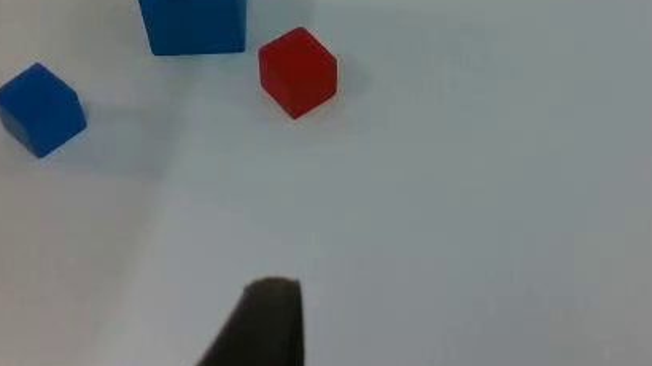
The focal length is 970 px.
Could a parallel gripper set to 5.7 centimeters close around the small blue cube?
yes
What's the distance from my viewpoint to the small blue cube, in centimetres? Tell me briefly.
Around 46.2 centimeters.
